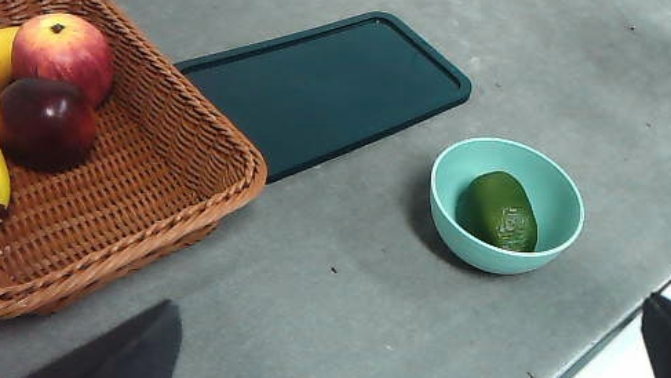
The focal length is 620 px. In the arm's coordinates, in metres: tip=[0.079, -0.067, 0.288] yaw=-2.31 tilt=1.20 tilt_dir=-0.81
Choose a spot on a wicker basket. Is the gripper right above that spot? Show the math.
Wicker basket: at (171, 178)
Spot straight below the gripper: below the picture
Error right in the picture ≈ -0.145 m
Error up in the picture ≈ 0.275 m
Picture right, in the arm's axes = (cos(yaw), sin(yaw)) = (cos(-2.31), sin(-2.31)) = (-0.674, -0.739)
Picture up, in the arm's axes = (-sin(yaw), cos(yaw)) = (0.739, -0.674)
Move = error right × picture right + error up × picture up = -0.145 × (-0.674, -0.739) + 0.275 × (0.739, -0.674) = (0.301, -0.078) m
New position = tip + move = (0.079, -0.067) + (0.301, -0.078) = (0.380, -0.145) m
Length of the move = √(0.301² + (-0.078)²) = 0.311 m
Lined up (within 0.02 m)? 0.311 ≥ 0.02, so no
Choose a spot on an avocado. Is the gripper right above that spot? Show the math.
Avocado: at (499, 211)
Spot straight below the gripper: below the picture
Error right in the picture ≈ 0.103 m
Error up in the picture ≈ 0.258 m
Picture right, in the arm's axes = (cos(yaw), sin(yaw)) = (cos(-2.31), sin(-2.31)) = (-0.674, -0.739)
Picture up, in the arm's axes = (-sin(yaw), cos(yaw)) = (0.739, -0.674)
Move = error right × picture right + error up × picture up = 0.103 × (-0.674, -0.739) + 0.258 × (0.739, -0.674) = (0.121, -0.250) m
New position = tip + move = (0.079, -0.067) + (0.121, -0.250) = (0.200, -0.317) m
Length of the move = √(0.121² + (-0.250)²) = 0.278 m
Lined up (within 0.02 m)? 0.278 ≥ 0.02, so no
